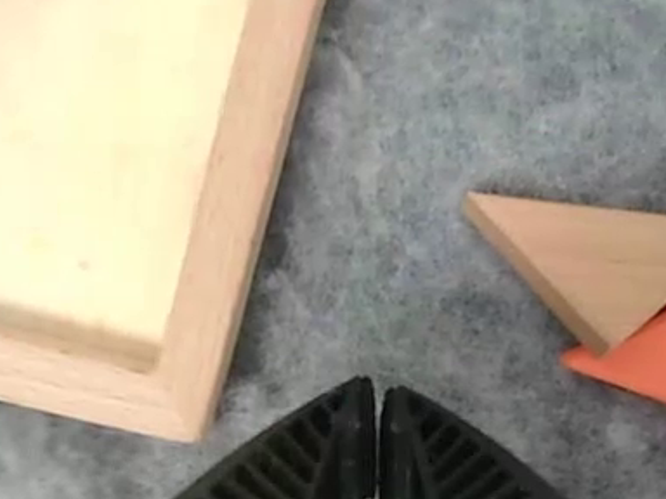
**Question:** Between the spot at pixel (x=515, y=155) and the spot at pixel (x=311, y=434), what's the distance, in centimeters?
**Answer:** 6

**Question:** Between the spot at pixel (x=552, y=226) and the spot at pixel (x=503, y=84), what's the distance, in centimeters?
**Answer:** 3

**Question:** Between the spot at pixel (x=37, y=51) and the spot at pixel (x=58, y=108), what's the distance, in centimeters?
**Answer:** 1

**Question:** How far into the scene is the spot at pixel (x=503, y=84), counting from the camera, in centimeters?
**Answer:** 13

**Question:** What distance is the spot at pixel (x=37, y=51) from the camera at, in centimeters?
**Answer:** 14

**Question:** Tell me how far into the scene the spot at pixel (x=626, y=158) sits, measured from the camera. Use centimeters.
**Answer:** 13

